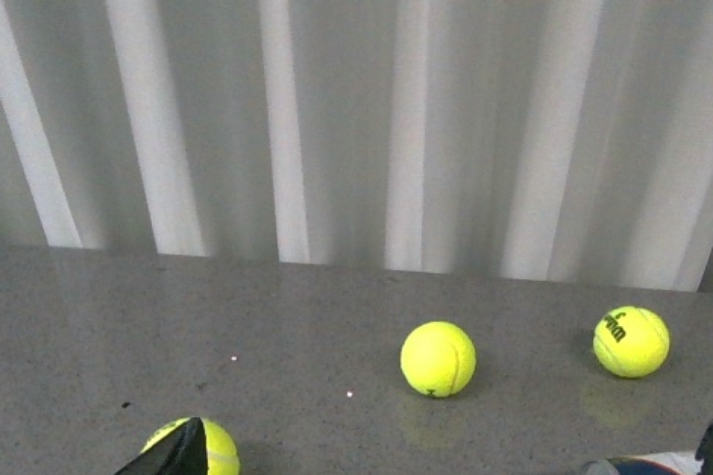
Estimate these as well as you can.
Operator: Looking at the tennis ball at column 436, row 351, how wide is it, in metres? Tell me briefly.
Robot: I'd estimate 0.066 meters.
